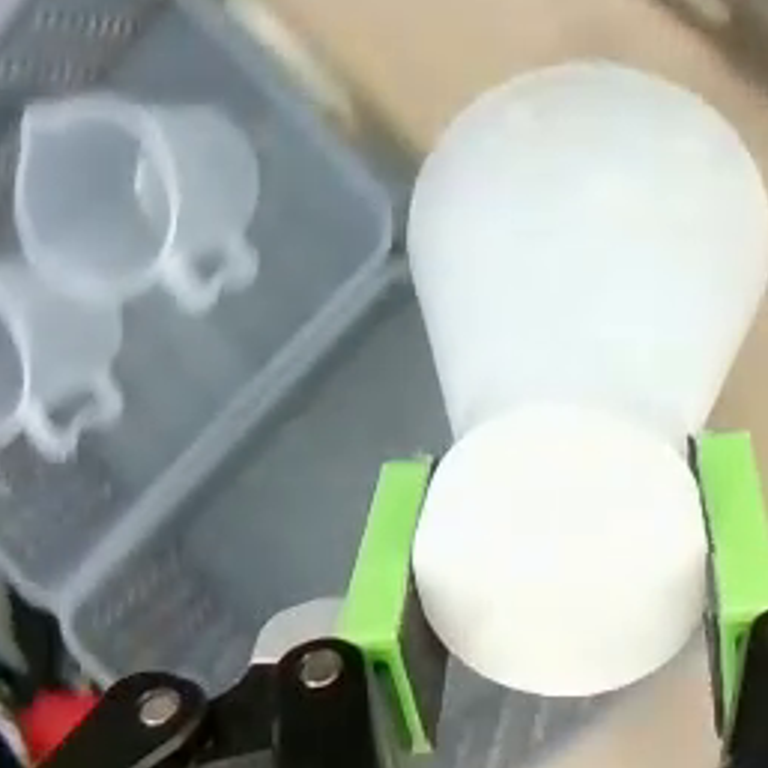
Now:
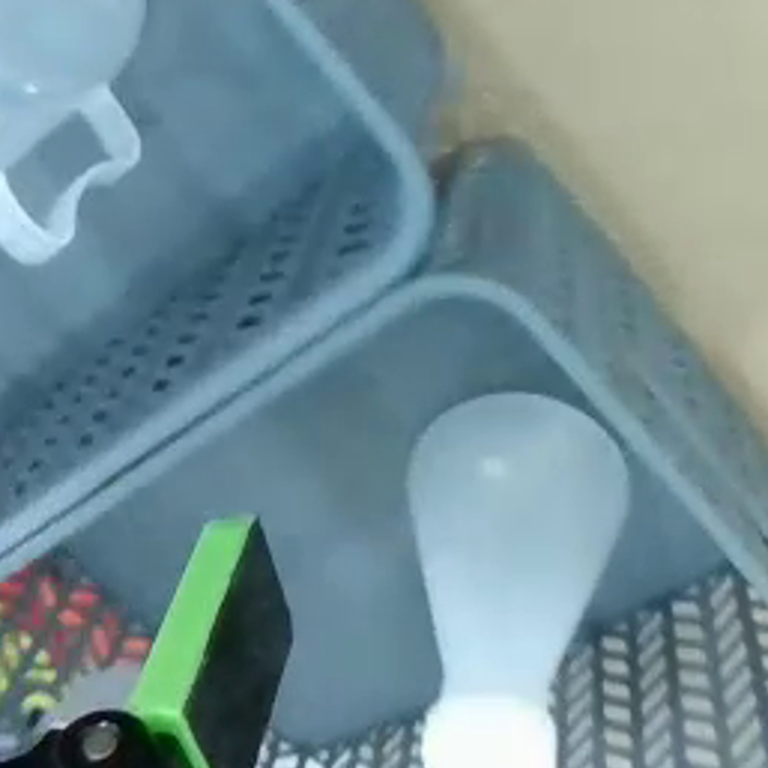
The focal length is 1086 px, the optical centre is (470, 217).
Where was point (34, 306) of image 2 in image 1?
[194, 390]
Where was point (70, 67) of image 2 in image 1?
[216, 202]
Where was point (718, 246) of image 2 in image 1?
hidden
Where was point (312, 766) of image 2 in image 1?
hidden
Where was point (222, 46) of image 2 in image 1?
[307, 204]
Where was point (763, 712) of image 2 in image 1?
hidden
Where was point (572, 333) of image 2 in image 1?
hidden
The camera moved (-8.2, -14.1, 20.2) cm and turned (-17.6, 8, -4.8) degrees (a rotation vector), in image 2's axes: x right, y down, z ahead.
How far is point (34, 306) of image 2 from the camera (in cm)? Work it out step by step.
Match in image 1: (194, 390)
Lens distortion: too large to triangulate
Depth ≈ 40.4 cm
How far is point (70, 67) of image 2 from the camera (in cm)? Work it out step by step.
Match in image 1: (216, 202)
Lens distortion: too large to triangulate
Depth ≈ 29.5 cm
